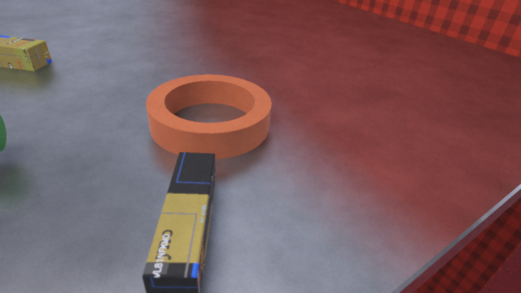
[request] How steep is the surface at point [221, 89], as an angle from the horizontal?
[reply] 90 deg.
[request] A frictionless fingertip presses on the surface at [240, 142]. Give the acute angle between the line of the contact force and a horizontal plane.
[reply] 0 deg.
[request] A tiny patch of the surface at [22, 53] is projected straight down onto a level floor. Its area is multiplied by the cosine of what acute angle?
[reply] 89 deg.
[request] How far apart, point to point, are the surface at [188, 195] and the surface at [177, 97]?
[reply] 5.5 inches.
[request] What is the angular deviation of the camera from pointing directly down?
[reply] 55 deg.
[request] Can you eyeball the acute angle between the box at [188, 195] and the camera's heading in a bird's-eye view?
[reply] 4 deg.
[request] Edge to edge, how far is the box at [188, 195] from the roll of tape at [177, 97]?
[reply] 0.9 inches.
